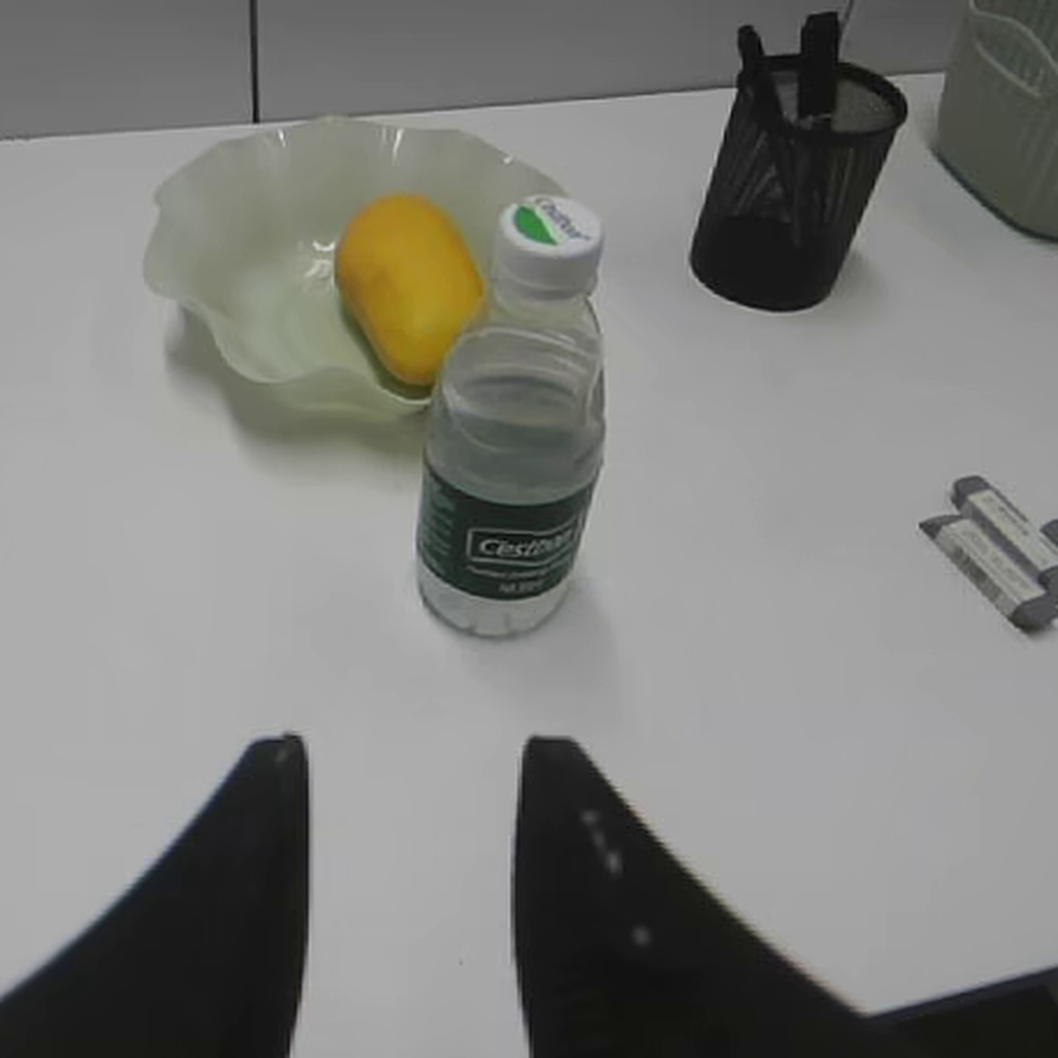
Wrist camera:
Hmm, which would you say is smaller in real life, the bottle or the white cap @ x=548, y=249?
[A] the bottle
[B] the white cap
B

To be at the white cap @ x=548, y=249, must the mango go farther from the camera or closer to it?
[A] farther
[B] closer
B

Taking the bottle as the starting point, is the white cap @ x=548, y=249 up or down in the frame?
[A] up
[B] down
A

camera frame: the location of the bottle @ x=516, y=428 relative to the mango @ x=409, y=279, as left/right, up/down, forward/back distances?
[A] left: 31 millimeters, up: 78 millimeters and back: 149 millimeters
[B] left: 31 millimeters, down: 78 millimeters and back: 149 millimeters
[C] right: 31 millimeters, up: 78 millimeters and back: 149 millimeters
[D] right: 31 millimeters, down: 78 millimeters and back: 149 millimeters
D

